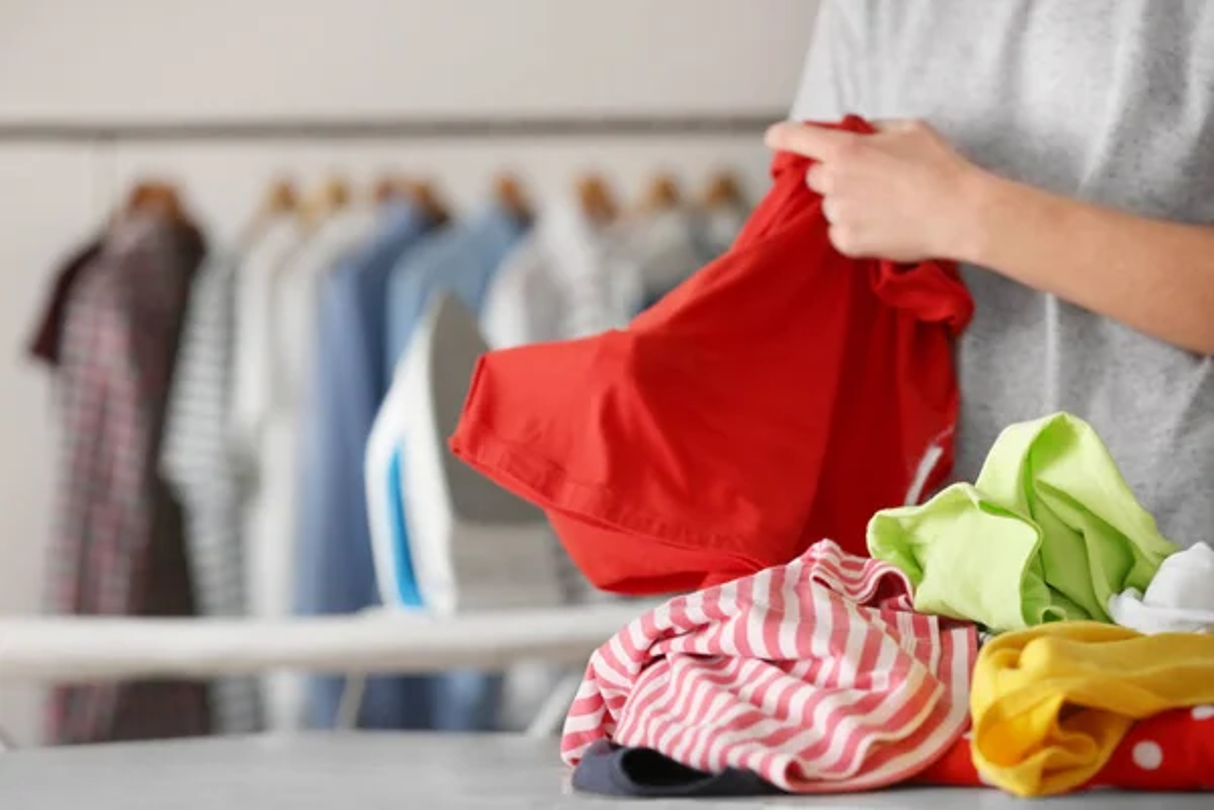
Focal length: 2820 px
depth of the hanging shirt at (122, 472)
3.35 m
